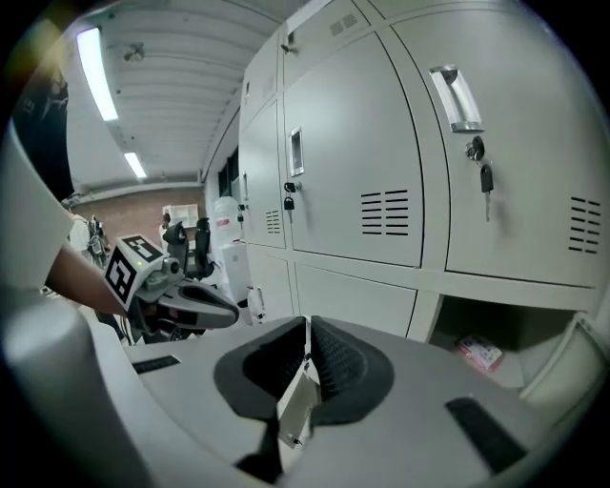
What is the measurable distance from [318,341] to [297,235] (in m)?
0.261

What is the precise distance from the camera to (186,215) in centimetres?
374.1

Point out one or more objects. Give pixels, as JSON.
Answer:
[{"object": "small pink packet", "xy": [479, 350]}]

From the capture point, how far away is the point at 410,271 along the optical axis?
17.5cm

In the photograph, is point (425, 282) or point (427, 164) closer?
point (427, 164)

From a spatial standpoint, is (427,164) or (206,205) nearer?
(427,164)

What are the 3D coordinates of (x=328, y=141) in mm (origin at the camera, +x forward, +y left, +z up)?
(229, -39, 188)

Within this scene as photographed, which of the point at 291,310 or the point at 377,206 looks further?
the point at 291,310

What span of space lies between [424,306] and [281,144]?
443 mm

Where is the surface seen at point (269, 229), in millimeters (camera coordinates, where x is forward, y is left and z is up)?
(426, 114, 47)

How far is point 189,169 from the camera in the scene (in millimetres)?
3420

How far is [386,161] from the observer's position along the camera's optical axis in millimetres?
170

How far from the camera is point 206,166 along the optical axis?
10.571 feet

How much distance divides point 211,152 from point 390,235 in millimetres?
4116

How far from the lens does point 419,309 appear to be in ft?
0.550

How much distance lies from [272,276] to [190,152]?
4.287 metres

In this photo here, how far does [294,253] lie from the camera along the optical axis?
35.4 cm

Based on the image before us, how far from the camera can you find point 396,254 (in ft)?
0.610
